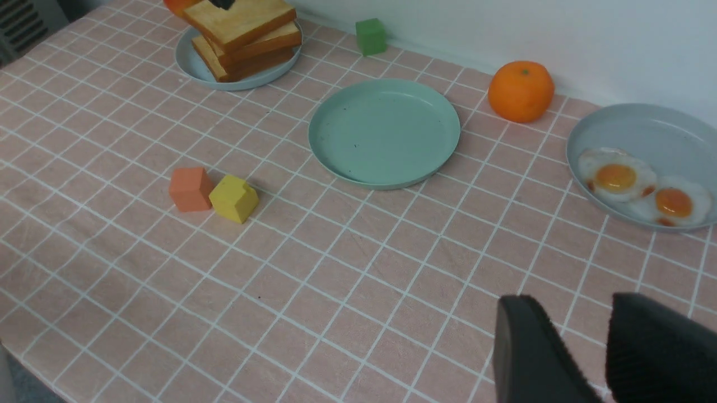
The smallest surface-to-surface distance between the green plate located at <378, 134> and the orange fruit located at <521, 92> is 4.2 centimeters.
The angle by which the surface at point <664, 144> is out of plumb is 89°.
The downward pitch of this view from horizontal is 51°.
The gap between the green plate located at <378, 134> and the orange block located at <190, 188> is 12.4 centimeters.
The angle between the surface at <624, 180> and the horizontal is 4°.
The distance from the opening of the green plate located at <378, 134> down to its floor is 1.3 centimeters.
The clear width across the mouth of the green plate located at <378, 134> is 16.7 centimeters.
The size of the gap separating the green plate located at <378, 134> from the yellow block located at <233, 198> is 8.9 centimeters.
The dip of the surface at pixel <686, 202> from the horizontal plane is 10°.
